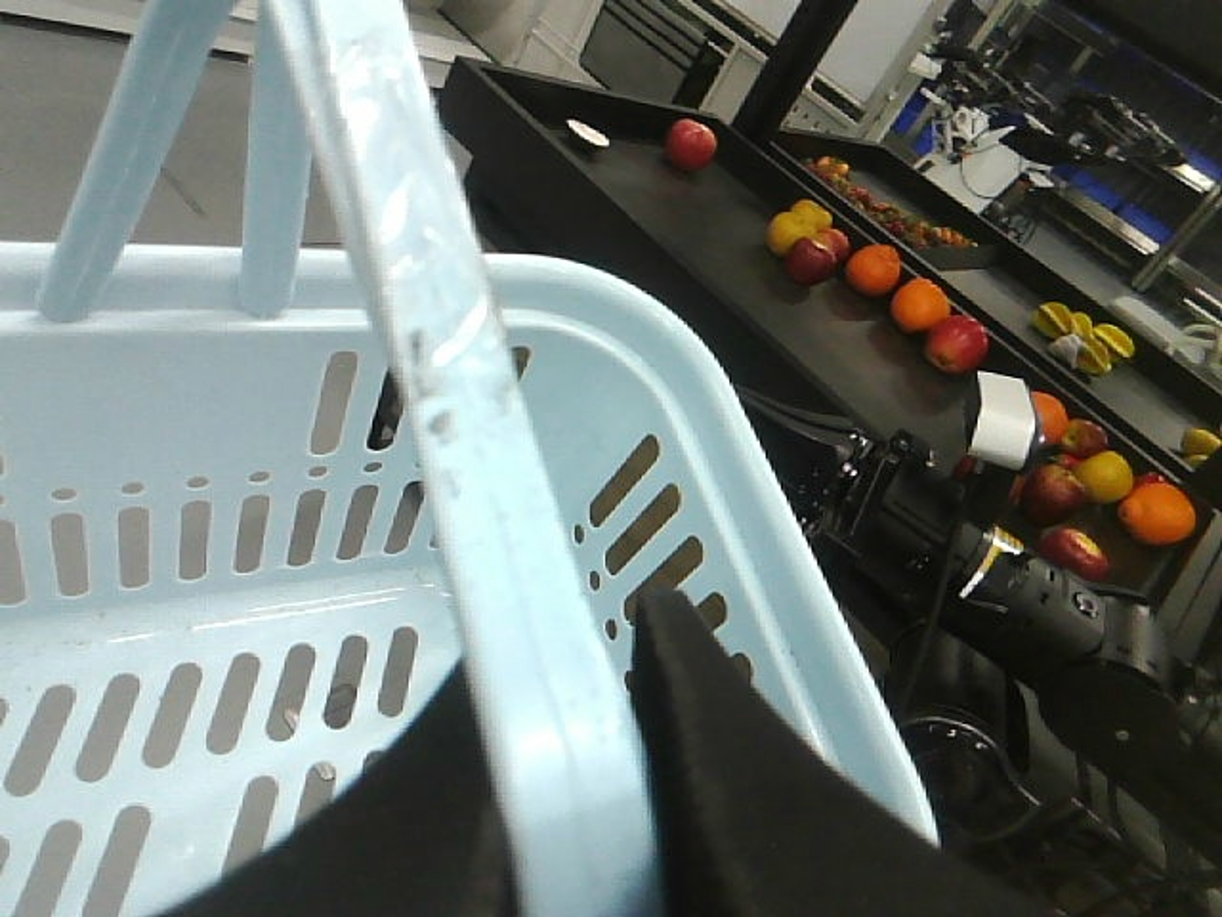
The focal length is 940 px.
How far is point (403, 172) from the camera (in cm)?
10.3
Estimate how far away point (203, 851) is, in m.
0.27
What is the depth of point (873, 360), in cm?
144.2
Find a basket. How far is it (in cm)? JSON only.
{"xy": [252, 564], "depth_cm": 30.7}
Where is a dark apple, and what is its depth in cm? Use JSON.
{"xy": [957, 342], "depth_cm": 151.4}
